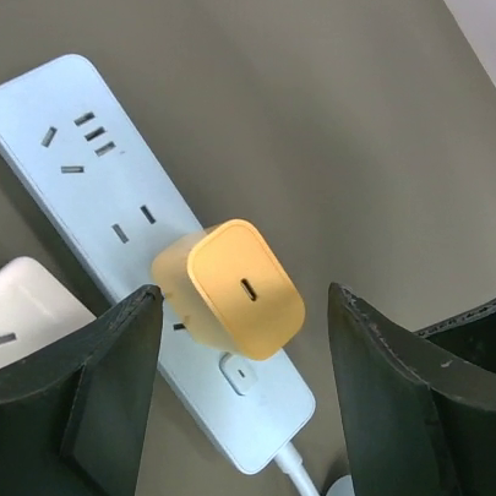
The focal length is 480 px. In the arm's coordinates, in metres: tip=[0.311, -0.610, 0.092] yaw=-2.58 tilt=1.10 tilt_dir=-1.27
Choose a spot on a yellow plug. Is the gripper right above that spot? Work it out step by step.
Yellow plug: pixel (222, 277)
Where the gripper would land: (243, 296)
Offset right in the image ≈ -0.008 m
Offset up in the image ≈ 0.005 m
Image right, in the arm's axes = (cos(yaw), sin(yaw)) = (cos(-2.58), sin(-2.58)) = (-0.846, -0.533)
Image up, in the arm's axes = (-sin(yaw), cos(yaw)) = (0.533, -0.846)
Move = offset right × image right + offset up × image up = -0.008 × (-0.846, -0.533) + 0.005 × (0.533, -0.846) = (0.009, 0.000) m
Goal = tip + move = (0.311, -0.610) + (0.009, 0.000) = (0.320, -0.610) m
Length of the move = √(0.009² + 0.000²) = 0.009 m
Lined up (within 0.02 m)? 0.009 < 0.02, so yes
